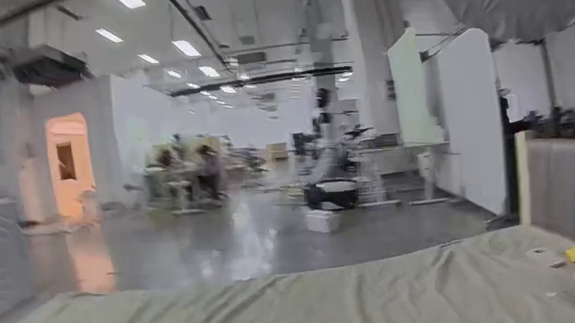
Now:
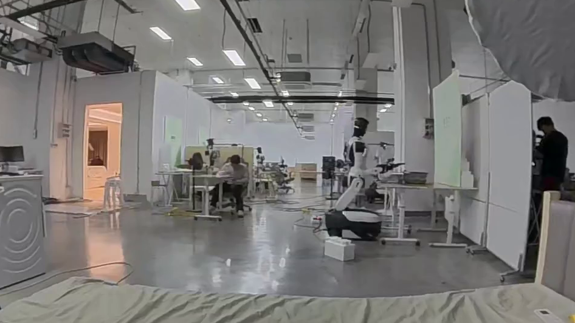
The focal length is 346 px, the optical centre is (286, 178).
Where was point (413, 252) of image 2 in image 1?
[395, 213]
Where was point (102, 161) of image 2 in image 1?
[72, 175]
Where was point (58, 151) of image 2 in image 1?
[27, 173]
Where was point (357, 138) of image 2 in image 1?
[321, 109]
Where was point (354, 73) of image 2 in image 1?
[308, 46]
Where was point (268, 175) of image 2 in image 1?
[239, 160]
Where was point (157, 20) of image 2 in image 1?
[103, 23]
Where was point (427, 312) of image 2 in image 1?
[420, 269]
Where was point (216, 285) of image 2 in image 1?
[207, 278]
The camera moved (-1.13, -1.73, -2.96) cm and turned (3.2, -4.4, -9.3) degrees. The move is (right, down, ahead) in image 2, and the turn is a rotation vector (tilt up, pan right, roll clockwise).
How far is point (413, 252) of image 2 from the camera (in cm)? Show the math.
Same point in image 1: (395, 213)
Lens distortion: too large to triangulate
Depth by eye ≈ 365.5 cm
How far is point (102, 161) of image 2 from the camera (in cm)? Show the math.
Same point in image 1: (72, 175)
Lens distortion: too large to triangulate
Depth by eye ≈ 709.9 cm
